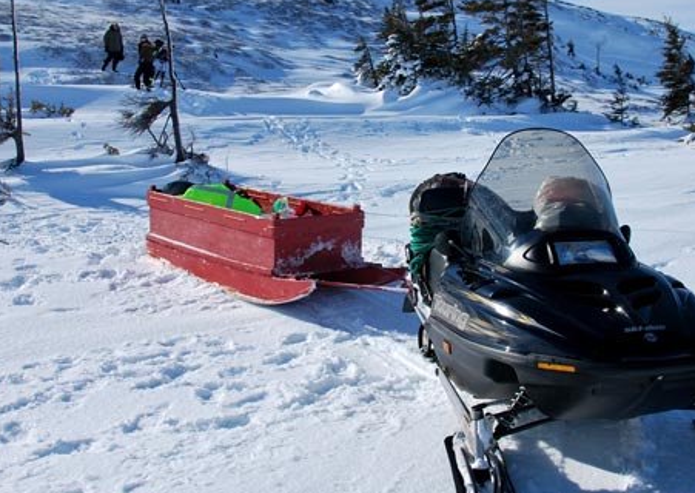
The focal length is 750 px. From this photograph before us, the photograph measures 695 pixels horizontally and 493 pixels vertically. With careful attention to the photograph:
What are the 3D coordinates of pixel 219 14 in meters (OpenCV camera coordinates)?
(-7.69, -13.94, 44.75)

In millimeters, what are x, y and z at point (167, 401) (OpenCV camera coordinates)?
(-995, 853, 4200)

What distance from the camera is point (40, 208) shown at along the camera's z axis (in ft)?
34.9

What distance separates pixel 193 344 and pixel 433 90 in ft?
71.7

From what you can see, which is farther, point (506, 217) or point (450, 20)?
point (450, 20)

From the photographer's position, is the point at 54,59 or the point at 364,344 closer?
the point at 364,344

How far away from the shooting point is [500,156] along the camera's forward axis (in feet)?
14.2

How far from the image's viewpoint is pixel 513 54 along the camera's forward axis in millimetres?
26570

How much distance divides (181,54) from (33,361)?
3024cm

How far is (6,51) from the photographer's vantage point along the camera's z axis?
99.2ft

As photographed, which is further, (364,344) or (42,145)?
(42,145)

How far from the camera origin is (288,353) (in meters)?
4.98

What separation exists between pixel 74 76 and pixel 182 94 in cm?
863

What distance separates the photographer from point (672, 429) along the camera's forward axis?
366 cm

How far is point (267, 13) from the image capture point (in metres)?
48.0

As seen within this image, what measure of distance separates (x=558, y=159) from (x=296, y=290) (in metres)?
2.42

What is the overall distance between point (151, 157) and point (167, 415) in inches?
429

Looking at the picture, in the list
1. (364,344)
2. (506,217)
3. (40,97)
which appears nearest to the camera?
(506,217)

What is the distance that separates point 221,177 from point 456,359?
1047 cm

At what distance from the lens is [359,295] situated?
20.7 ft

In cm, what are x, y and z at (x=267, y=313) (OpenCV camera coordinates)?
(-63, 52, 592)

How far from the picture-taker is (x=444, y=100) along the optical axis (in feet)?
81.4

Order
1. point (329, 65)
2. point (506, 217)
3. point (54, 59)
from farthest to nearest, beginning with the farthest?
point (329, 65) → point (54, 59) → point (506, 217)
